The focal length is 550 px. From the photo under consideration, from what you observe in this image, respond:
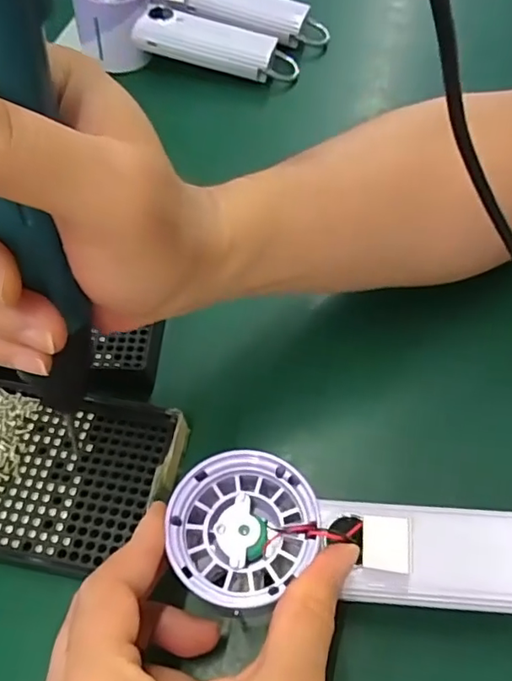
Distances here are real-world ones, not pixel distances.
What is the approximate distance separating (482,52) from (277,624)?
1227 mm

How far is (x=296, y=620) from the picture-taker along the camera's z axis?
0.184 meters

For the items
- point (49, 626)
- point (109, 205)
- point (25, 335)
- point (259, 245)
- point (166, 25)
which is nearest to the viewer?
point (109, 205)

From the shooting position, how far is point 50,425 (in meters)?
0.289

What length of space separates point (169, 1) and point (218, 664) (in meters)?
0.503

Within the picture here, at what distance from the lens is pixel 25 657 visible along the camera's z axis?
0.307m

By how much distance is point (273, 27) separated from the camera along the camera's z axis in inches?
19.73

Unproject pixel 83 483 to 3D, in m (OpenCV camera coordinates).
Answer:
(-0.088, 0.074, 0.272)

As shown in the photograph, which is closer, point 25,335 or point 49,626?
point 25,335

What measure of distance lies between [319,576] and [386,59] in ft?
1.554

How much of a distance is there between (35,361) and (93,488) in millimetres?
113

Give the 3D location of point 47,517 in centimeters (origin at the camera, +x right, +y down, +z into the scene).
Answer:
(-10.3, 8.8, 26.2)

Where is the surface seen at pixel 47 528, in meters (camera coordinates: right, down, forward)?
(-0.102, 0.093, 0.259)

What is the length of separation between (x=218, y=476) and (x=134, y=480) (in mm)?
60

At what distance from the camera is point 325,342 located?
0.353m

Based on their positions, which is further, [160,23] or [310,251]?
[160,23]

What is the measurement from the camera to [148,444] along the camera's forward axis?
285 mm

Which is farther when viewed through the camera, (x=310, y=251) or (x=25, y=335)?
(x=310, y=251)

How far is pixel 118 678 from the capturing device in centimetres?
15.4

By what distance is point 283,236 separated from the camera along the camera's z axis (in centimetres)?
22.7

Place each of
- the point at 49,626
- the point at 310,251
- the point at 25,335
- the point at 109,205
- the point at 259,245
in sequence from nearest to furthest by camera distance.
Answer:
the point at 109,205 → the point at 25,335 → the point at 259,245 → the point at 310,251 → the point at 49,626

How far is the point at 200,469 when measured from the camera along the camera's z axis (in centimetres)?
23.0

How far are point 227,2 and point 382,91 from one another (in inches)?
6.31
